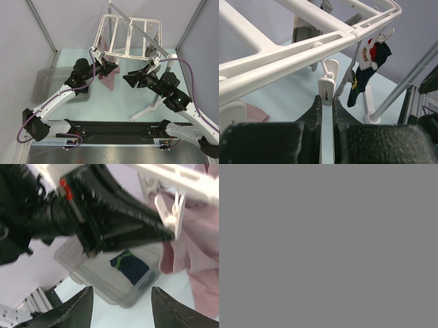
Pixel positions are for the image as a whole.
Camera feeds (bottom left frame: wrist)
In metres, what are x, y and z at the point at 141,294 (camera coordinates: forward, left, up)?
(0.573, -0.087, -0.133)

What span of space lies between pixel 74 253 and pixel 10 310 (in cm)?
32.7

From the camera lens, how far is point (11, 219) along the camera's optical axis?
0.281m

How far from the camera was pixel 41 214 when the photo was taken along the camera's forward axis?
26.6cm

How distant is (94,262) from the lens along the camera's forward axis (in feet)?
2.397

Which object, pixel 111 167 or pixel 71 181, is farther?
pixel 111 167

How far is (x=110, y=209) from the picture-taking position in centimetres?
22.9

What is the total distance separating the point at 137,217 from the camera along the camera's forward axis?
0.228 metres

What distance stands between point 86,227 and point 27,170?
3.81 inches

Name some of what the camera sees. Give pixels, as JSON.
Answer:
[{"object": "clear bin", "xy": [105, 287]}]

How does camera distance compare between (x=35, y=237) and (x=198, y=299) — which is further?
(x=198, y=299)

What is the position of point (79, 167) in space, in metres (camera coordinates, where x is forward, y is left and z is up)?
(0.220, 0.031, 0.082)

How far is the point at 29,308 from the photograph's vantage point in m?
0.726

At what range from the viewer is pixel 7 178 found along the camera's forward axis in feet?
0.809

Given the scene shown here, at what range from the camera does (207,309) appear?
46.8 centimetres

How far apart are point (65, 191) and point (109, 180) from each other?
0.164ft

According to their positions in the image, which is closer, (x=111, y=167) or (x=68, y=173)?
(x=68, y=173)

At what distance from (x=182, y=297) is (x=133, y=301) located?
134 millimetres
